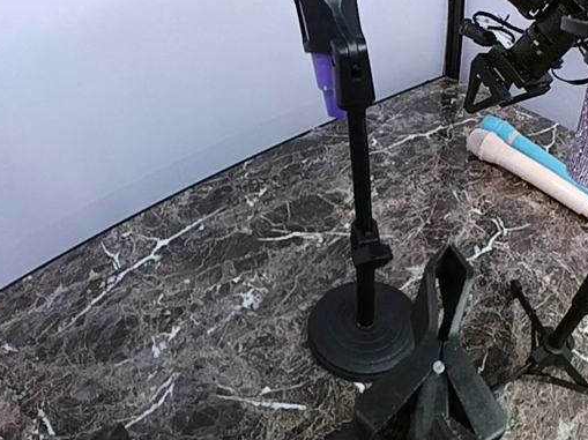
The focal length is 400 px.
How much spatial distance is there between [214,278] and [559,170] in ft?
1.726

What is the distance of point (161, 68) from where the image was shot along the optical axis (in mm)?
508

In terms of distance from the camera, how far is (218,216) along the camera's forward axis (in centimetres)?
54.2

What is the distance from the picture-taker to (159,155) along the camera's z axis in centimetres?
57.3

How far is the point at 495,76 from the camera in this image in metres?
0.437

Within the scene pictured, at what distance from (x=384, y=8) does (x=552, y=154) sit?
0.421 meters

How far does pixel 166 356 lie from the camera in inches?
14.90

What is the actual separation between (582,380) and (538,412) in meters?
0.055

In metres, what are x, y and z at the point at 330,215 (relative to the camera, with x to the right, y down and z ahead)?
(0.049, -0.006, 0.521)

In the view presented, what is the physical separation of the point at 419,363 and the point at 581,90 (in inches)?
33.40

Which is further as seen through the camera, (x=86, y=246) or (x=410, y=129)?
(x=410, y=129)

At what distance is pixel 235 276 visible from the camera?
0.455 meters

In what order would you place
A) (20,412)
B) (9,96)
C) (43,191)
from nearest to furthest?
(20,412)
(9,96)
(43,191)

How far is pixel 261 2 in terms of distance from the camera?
0.549 m

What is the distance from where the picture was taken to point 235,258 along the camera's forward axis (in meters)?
0.478

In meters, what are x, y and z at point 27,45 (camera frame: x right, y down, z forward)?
(-0.323, -0.220, 0.378)

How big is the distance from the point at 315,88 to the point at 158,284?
0.449 m

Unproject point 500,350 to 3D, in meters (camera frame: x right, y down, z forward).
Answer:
(0.209, 0.127, 0.346)

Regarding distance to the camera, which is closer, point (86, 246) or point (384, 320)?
point (384, 320)

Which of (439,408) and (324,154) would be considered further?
(324,154)

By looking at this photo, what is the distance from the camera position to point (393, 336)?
0.354 meters

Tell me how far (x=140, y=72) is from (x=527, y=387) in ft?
1.945

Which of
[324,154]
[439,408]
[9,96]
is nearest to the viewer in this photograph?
[439,408]
